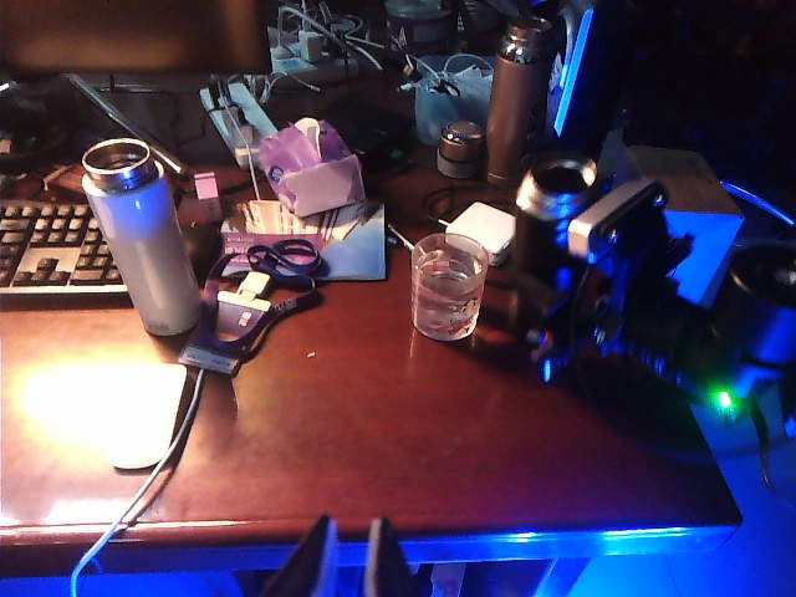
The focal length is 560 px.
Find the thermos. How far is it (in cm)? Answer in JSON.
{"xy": [547, 243], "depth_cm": 42.4}
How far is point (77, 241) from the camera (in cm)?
66.7
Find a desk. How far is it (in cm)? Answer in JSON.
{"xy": [374, 434], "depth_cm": 53.0}
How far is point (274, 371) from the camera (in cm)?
57.9
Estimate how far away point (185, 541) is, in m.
0.46
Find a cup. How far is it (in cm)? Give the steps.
Location: (448, 287)
Edges: (438, 341), (453, 233)
Size in the image = sqrt((453 - 438)**2 + (341 - 233)**2) = 109 px
Actual size ~ 11.8 cm
Distance from the camera = focal length * actual size / size in the image = 560 * 11.8 / 109 = 60.6 cm
